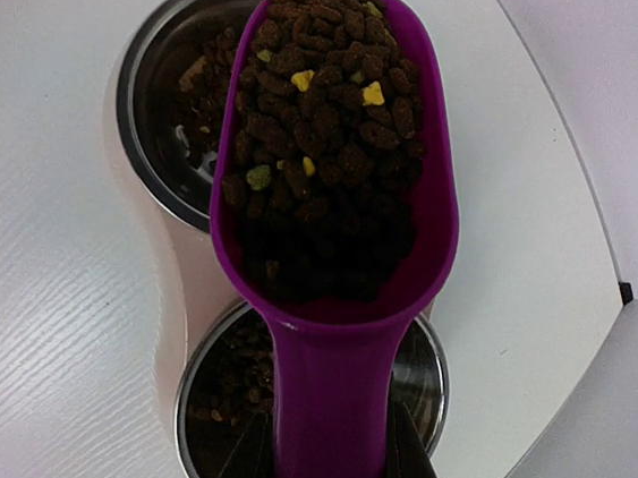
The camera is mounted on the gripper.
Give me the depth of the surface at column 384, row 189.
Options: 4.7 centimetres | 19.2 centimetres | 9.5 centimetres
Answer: 9.5 centimetres
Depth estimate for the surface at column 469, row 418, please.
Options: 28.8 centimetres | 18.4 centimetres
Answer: 28.8 centimetres
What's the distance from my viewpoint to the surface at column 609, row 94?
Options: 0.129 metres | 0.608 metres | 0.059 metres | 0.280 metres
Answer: 0.280 metres
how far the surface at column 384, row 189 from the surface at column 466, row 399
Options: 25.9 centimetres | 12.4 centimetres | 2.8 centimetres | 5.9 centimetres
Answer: 25.9 centimetres
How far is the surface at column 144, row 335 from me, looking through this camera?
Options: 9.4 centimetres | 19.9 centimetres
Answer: 19.9 centimetres
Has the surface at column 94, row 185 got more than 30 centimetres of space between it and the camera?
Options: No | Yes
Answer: No
